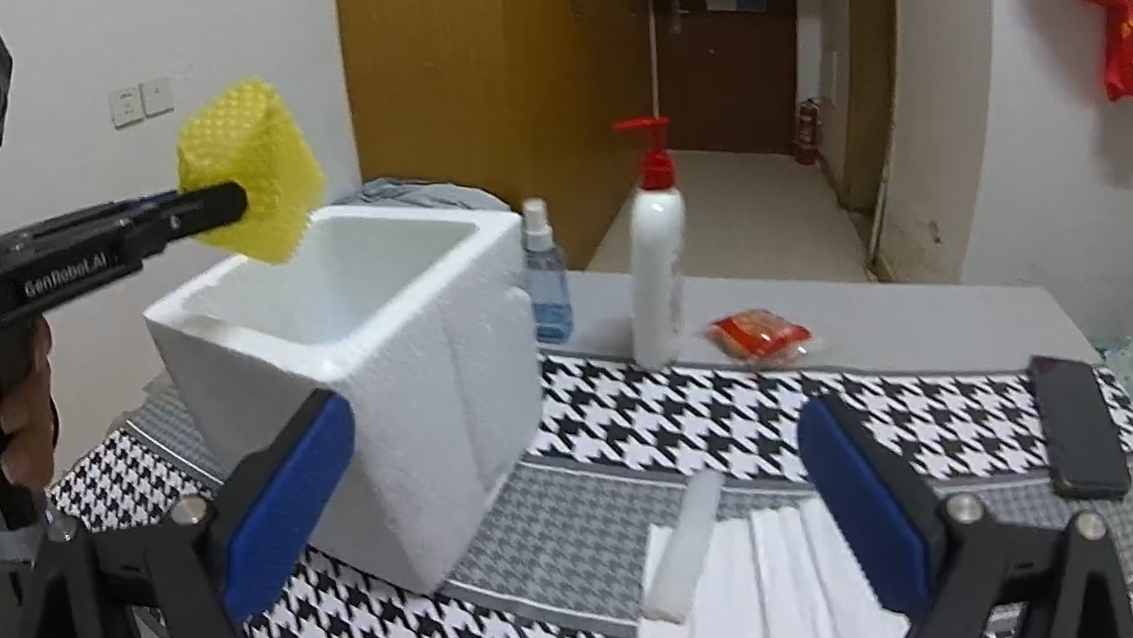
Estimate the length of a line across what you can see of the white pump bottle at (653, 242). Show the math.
True size ≈ 4.0 cm
Edge pixels: (631, 244), (684, 240)
Size in the image = √((684 − 631)² + (244 − 240)²) = 53 px
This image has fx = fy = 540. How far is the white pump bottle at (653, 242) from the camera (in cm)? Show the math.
Depth = focal length × true size ÷ size in the image = 540 × 4.0 ÷ 53 = 40.8 cm
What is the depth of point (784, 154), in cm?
372.0
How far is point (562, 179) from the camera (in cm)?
193.3
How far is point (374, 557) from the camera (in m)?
0.23
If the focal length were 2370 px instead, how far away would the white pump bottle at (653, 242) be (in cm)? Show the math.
Depth = focal length × true size ÷ size in the image = 2370 × 4.0 ÷ 53 = 178.9 cm
